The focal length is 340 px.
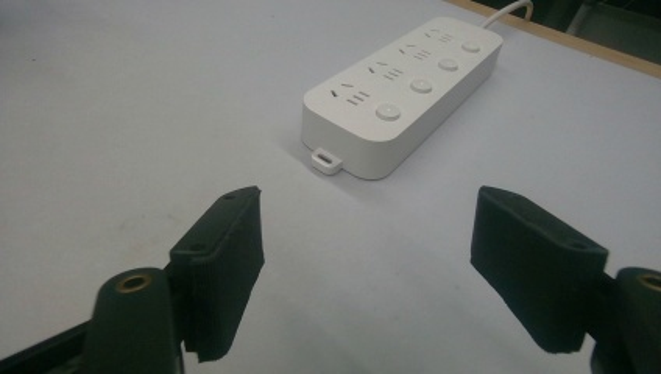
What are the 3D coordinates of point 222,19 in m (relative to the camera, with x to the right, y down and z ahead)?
(-0.113, -0.175, 0.352)

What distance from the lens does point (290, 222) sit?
0.606ft

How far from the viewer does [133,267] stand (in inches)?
6.29

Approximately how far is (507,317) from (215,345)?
14.1 centimetres

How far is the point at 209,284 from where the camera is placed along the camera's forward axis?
0.217ft

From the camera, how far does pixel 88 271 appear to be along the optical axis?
15.6cm

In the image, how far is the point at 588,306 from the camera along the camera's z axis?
69 millimetres

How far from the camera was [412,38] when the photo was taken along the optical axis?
0.279m

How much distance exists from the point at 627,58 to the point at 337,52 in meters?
0.311

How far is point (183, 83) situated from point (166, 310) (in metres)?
0.251

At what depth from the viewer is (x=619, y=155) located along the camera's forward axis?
24.6 cm

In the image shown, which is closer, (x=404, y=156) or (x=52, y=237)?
(x=52, y=237)

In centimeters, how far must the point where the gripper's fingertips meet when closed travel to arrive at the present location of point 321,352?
7.0

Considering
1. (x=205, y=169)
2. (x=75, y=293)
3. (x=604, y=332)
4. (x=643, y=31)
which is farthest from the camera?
(x=643, y=31)

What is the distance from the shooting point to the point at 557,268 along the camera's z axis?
0.228ft

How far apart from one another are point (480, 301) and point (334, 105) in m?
0.134

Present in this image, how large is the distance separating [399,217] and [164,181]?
138 millimetres

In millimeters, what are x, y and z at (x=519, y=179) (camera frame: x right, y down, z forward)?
(124, -4, 220)

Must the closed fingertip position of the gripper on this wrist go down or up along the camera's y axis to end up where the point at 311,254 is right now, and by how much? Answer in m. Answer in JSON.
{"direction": "down", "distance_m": 0.028}

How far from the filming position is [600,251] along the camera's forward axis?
0.216ft

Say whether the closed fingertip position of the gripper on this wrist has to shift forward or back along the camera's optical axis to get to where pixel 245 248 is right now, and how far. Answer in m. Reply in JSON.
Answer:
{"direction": "back", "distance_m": 0.029}

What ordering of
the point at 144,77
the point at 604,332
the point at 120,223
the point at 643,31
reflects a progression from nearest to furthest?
the point at 604,332 → the point at 120,223 → the point at 144,77 → the point at 643,31

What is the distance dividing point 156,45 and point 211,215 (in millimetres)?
291

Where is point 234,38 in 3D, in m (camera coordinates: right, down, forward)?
(-0.092, -0.143, 0.326)

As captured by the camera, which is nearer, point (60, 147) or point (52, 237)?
point (52, 237)

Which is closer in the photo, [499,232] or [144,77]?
[499,232]

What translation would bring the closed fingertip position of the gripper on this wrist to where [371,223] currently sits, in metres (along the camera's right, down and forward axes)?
(0.014, 0.014, 0.075)
